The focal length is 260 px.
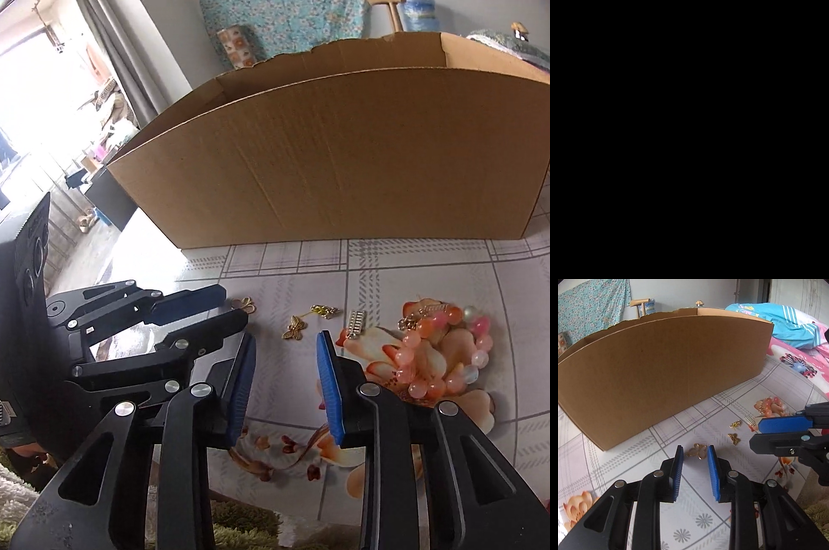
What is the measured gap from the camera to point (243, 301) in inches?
7.10

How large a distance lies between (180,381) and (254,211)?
11.5 cm

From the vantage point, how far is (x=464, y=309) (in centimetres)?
11.4

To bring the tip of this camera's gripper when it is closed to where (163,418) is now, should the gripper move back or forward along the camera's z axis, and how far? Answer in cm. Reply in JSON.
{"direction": "back", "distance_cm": 6.2}

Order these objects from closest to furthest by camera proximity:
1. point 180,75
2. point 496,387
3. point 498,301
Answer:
1. point 496,387
2. point 498,301
3. point 180,75

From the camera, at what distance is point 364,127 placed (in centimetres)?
9.9

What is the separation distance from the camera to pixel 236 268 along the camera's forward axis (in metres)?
0.202

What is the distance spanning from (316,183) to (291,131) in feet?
0.116

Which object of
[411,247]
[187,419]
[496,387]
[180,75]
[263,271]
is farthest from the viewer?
[180,75]

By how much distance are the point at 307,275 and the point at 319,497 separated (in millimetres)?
136

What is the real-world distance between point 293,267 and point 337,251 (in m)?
0.032

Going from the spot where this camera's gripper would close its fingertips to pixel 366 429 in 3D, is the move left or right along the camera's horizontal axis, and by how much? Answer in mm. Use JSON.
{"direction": "right", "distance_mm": 19}

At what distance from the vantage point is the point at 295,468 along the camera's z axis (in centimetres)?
10.6

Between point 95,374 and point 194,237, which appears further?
point 194,237

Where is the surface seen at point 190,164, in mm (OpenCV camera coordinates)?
(-53, -68, 143)

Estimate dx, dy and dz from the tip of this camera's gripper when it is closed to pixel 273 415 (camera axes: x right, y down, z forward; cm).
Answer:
(-0.9, 3.8, 0.0)

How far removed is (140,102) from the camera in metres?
1.349

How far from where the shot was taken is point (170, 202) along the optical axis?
182 millimetres

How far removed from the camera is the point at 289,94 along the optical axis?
9.3 cm

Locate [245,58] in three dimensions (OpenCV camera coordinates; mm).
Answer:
(-241, -1611, 1428)

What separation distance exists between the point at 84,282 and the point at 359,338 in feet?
6.099

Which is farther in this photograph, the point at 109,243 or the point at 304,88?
the point at 109,243

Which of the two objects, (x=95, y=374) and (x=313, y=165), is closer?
(x=95, y=374)

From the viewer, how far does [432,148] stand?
0.310ft

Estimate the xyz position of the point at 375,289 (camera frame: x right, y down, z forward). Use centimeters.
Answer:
(6.0, 0.9, 14.8)

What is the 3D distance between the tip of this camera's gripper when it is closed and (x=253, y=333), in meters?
0.042

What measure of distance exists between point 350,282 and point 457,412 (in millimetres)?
107
